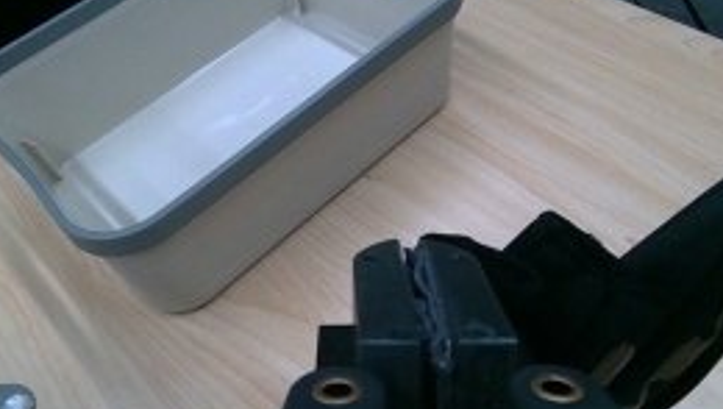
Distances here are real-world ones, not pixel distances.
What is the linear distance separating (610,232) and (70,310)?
31.8 cm

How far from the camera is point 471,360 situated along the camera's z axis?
7.4 centimetres

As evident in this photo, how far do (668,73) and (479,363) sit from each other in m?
0.40

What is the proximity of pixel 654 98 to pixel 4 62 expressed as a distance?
41.0cm

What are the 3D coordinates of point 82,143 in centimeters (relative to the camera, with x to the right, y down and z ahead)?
(-19.8, -4.3, 43.0)

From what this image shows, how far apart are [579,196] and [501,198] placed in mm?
45

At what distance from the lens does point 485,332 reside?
76mm

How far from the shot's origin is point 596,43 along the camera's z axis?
1.447ft

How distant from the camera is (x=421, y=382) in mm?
78

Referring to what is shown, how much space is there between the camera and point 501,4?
19.04 inches

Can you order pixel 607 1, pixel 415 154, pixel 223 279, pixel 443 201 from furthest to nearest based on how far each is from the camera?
pixel 607 1 → pixel 415 154 → pixel 443 201 → pixel 223 279

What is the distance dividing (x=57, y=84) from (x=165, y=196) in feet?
0.33

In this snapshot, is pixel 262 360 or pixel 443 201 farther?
pixel 443 201

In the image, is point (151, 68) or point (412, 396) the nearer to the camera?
point (412, 396)

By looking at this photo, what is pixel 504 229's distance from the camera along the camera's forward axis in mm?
352

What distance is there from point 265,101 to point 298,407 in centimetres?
39.6

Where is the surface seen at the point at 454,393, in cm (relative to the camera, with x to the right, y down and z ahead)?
(1.2, 2.4, 7.5)

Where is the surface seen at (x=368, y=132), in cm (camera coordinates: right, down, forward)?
(0.4, -4.2, 36.2)

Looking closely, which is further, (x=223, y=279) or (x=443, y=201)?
(x=443, y=201)

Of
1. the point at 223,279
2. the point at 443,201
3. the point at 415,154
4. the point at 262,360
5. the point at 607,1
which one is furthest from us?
the point at 607,1

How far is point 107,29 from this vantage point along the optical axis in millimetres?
409

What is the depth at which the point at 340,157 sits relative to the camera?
35.4 cm

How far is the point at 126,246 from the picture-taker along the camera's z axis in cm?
27.1
